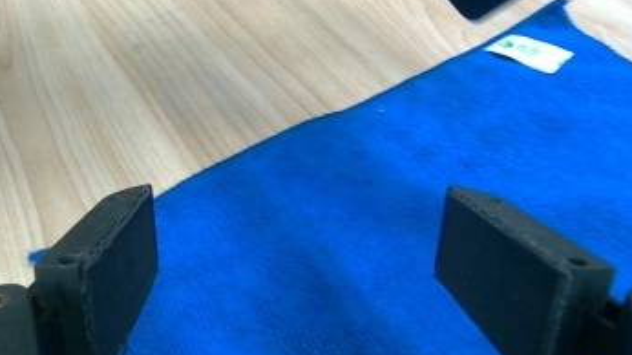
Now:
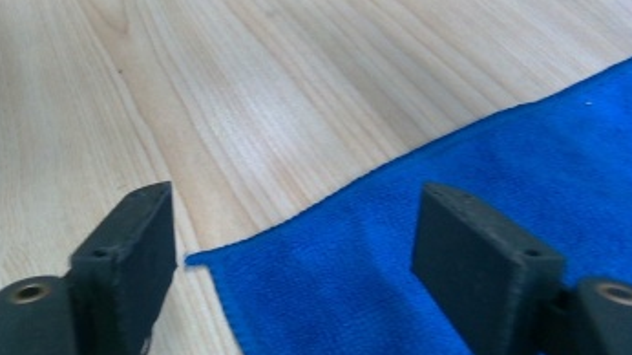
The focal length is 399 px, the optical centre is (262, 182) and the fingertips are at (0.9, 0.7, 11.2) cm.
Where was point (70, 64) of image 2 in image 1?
out of view
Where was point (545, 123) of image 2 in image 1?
[342, 127]
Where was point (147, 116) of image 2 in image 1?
[16, 139]
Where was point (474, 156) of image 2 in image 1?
[280, 157]
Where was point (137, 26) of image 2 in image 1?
[20, 61]
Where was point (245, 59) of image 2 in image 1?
[109, 86]
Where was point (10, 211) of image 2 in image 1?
out of view
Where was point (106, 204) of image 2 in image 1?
out of view
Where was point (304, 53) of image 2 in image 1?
[159, 79]
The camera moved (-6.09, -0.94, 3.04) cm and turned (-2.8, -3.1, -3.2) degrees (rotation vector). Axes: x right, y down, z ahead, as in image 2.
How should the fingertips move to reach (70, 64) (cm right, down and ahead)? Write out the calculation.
Match in image 1: out of view, so can't triangulate
Depth ≈ 19.3 cm
Right of the camera = (x − centre x) × depth / focal length = (70 − 262) × 19.3 / 399 = -9.3 cm
Down from the camera = (y − centre y) × depth / focal length = (64 − 182) × 19.3 / 399 = -5.7 cm
Offset = (right, down, depth) − fingertips = (-9.3, -5.7, 19.3) − (0.9, 0.7, 11.2) = (-10.2, -6.4, 8.1) cm
Between the fingers? no
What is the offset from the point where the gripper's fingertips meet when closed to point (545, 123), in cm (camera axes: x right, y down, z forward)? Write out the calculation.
Match in image 1: (342, 127)
Lens distortion: small
With the camera's turn undone = (342, 127) rotated by (2.8, 3.1, 3.2) degrees = (369, 111)
Shift in x = 369 − 545 = -176 px
Pixels from centre = 369 − 262 = 107 px
Depth = (focal length × move right − pixels from centre × move ahead) / shift = (399 × (-6.09) − 107 × 3.04) / (-176) = (-2429.91 − 325.28) / (-176) = -2755.19 / (-176) = 15.7 cm
Right of the camera ≈ 11.3 cm
Down from the camera ≈ -2.3 cm
Offset = (right, down, depth) − fingertips = (11.3, -2.3, 15.7) − (0.9, 0.7, 11.2) = (10.4, -3.0, 4.5) cm
Between the fingers? no
